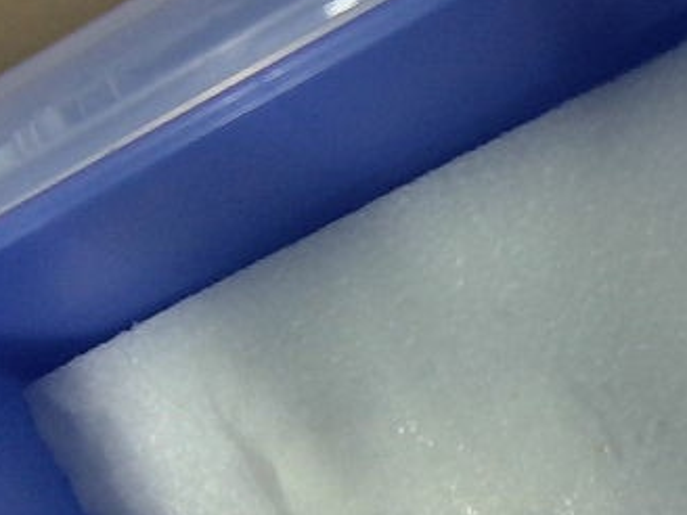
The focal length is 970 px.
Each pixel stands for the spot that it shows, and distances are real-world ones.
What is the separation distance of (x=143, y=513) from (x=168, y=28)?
9.6cm

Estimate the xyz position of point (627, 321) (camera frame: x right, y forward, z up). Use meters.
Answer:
(0.053, 0.177, -0.012)

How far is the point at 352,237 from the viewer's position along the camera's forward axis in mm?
189

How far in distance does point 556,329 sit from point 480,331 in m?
0.01

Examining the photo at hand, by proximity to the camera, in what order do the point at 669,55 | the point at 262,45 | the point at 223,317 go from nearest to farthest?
the point at 262,45
the point at 669,55
the point at 223,317

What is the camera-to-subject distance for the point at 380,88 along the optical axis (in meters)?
0.16

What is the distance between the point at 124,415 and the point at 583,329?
93mm

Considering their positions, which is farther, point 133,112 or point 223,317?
point 223,317

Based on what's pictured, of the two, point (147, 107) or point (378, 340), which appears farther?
point (378, 340)

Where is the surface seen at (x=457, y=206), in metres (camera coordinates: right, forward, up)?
(0.022, 0.184, 0.010)

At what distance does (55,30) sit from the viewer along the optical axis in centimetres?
22.9

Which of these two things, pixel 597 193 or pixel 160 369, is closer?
pixel 597 193

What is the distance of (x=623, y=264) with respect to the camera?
0.582ft

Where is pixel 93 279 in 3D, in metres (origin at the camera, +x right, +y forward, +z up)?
(-0.045, 0.182, -0.004)

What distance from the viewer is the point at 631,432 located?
0.584 ft

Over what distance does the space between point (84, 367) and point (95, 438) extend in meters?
0.01

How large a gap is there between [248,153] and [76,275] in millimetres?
40

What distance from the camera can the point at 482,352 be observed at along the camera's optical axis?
18.4 centimetres

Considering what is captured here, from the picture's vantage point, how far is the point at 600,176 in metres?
0.18

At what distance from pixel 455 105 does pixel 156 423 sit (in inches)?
3.45

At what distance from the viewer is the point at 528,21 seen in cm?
15.7

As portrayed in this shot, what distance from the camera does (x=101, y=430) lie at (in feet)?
0.66

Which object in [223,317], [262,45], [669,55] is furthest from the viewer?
[223,317]
